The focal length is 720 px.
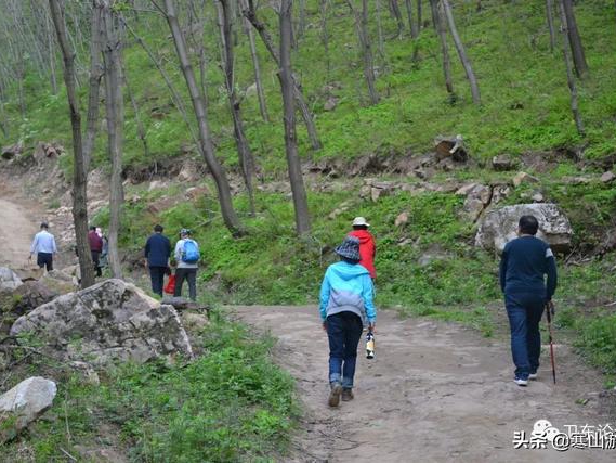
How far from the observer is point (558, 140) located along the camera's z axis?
57.0 feet

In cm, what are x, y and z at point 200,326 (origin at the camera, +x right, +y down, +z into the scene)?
(-136, 121, 909)

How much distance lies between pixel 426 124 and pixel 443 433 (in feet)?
55.4

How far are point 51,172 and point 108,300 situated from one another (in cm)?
2936

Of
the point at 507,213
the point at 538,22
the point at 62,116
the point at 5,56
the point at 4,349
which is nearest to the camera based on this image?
the point at 4,349

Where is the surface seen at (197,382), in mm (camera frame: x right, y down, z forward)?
(-1060, 1444, 6866)

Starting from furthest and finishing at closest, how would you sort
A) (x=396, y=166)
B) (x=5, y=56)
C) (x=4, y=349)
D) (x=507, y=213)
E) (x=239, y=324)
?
(x=5, y=56) > (x=396, y=166) > (x=507, y=213) > (x=239, y=324) > (x=4, y=349)

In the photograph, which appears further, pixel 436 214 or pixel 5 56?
pixel 5 56

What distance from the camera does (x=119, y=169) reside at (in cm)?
1550

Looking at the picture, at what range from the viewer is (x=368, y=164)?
70.1 feet

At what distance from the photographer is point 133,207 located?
26011 millimetres

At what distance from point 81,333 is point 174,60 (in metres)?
36.3

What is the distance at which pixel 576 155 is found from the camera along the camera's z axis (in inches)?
654

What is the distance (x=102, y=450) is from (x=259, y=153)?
72.5ft

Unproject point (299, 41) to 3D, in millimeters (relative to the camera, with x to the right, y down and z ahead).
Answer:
(-463, -10122, 38218)

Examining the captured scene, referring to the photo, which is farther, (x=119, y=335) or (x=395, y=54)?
(x=395, y=54)

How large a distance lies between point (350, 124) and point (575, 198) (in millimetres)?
12163

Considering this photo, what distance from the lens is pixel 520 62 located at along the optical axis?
25.2 m

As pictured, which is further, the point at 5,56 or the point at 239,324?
the point at 5,56

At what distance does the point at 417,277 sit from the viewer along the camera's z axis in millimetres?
14549

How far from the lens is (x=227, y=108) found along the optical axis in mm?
32591

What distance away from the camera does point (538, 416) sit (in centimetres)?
641

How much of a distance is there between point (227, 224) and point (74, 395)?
47.2 feet
